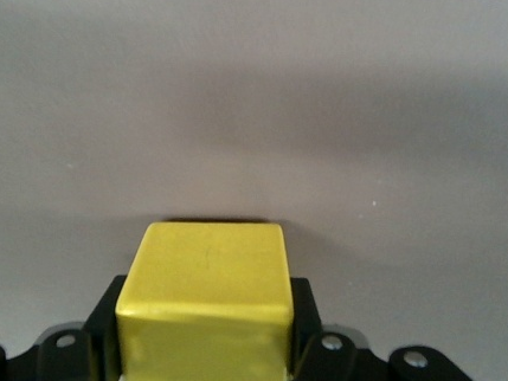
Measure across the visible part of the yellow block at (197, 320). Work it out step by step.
Actual span ≈ 4.9 cm
Endpoints: (117, 320), (291, 320)
Apparent span = 291 − 117 = 174 px
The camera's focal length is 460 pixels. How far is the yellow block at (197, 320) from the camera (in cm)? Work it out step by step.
Depth = focal length × actual span / apparent span = 460 × 4.9 / 174 = 13.0 cm
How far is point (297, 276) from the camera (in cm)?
18.4
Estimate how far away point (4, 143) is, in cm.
17.2
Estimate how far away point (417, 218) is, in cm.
17.5
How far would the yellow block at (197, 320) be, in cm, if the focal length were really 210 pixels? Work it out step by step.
Depth = focal length × actual span / apparent span = 210 × 4.9 / 174 = 5.9 cm
